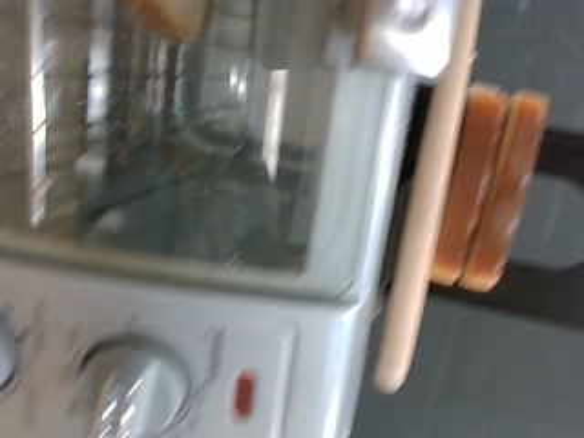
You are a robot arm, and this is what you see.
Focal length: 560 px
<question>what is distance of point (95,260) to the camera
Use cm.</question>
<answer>19.0 centimetres.</answer>
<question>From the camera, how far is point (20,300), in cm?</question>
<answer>19.2 centimetres.</answer>
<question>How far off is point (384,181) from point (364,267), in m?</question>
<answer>0.030 metres.</answer>
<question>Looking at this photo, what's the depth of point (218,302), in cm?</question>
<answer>18.8 centimetres.</answer>
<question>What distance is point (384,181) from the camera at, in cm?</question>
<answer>18.6 centimetres.</answer>
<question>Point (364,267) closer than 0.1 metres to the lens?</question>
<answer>No.</answer>
